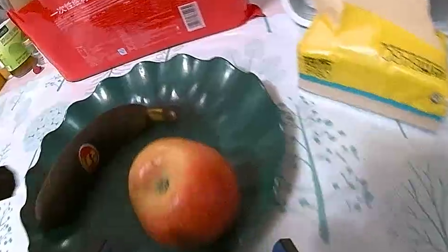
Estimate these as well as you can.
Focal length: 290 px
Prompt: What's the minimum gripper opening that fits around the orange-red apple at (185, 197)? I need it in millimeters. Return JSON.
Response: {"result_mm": 67}

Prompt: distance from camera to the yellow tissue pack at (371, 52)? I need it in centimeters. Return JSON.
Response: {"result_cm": 17.1}

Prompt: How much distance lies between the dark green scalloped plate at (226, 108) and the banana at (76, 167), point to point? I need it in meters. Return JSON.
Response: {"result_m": 0.142}

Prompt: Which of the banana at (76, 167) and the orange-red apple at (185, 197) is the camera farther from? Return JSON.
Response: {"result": "banana"}

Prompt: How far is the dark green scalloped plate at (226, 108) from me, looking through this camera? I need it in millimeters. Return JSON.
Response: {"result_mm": 244}

